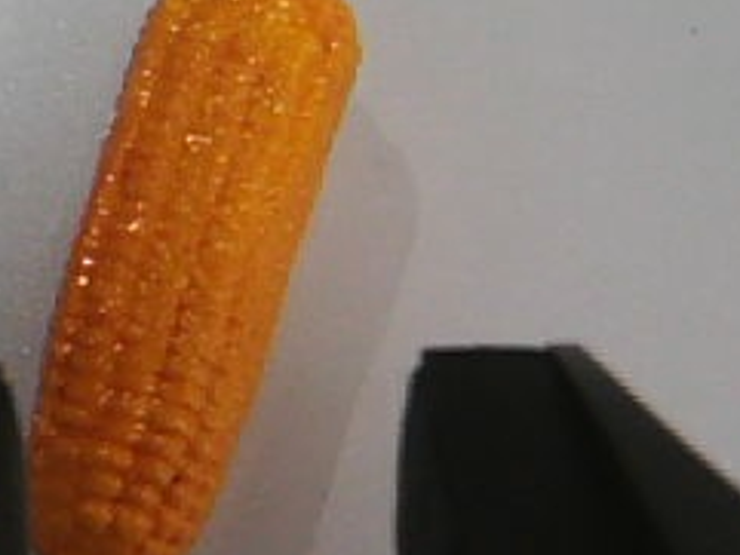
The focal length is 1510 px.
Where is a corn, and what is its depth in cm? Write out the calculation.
Position in the image: (247, 53)
Edges: (71, 254), (279, 318)
Apparent size = sqrt((279 - 71)^2 + (318 - 254)^2) = 218 px
Physical size: about 4.2 cm
Distance from the camera = focal length * physical size / apparent size = 1510 * 4.2 / 218 = 29.1 cm
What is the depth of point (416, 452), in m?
0.11
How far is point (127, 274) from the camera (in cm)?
28.6
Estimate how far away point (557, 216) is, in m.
0.33
